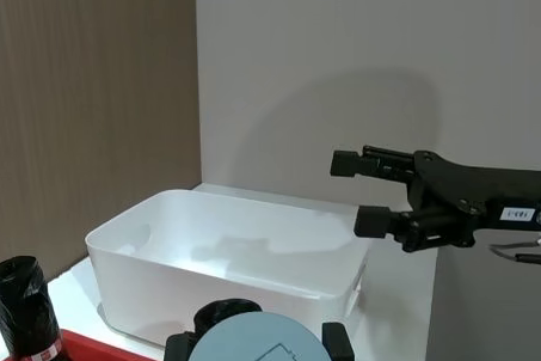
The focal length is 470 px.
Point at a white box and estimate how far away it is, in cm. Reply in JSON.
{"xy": [183, 250], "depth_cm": 68.8}
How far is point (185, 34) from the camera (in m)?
0.89
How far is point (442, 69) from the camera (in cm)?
76.9
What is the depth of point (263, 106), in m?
0.92
